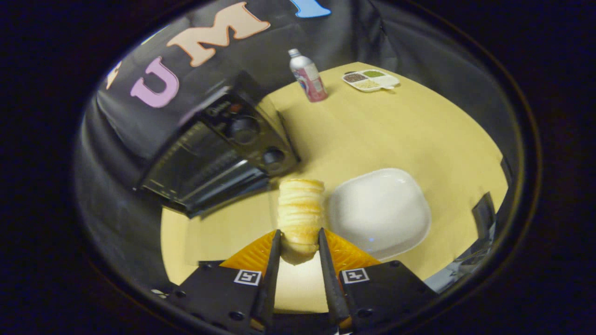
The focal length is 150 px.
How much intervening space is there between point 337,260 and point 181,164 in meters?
0.454

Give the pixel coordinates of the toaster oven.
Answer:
(219,144)

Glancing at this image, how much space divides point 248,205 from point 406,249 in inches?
11.09

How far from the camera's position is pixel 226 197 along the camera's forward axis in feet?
0.908

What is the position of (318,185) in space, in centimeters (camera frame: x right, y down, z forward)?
(1.7, 1.4, 15.7)

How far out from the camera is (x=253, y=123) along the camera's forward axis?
165mm

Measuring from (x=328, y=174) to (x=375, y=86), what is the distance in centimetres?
33.3

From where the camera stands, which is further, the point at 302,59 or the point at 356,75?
the point at 356,75

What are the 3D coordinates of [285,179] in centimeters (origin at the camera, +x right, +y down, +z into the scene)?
(-3.1, 1.3, 28.2)

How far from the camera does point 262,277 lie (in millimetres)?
62

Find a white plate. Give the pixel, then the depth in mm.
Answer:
(379,211), 188 mm

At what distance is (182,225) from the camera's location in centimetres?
32.4

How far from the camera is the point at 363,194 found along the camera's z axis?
0.212m

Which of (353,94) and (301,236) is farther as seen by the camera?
(353,94)

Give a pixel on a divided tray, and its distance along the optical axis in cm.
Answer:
[370,80], 34.5 cm

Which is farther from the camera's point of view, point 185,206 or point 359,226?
point 185,206

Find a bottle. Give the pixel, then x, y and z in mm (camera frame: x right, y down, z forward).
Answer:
[307, 75], at (15, -289, 312)

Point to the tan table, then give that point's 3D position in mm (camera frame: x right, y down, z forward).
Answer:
(396, 135), at (186, -87, 252)

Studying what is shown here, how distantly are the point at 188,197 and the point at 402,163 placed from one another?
1.486ft

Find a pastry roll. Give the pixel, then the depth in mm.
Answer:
(301, 209), 138 mm

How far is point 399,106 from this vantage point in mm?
283

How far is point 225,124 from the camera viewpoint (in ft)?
0.519

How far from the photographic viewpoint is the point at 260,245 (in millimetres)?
105
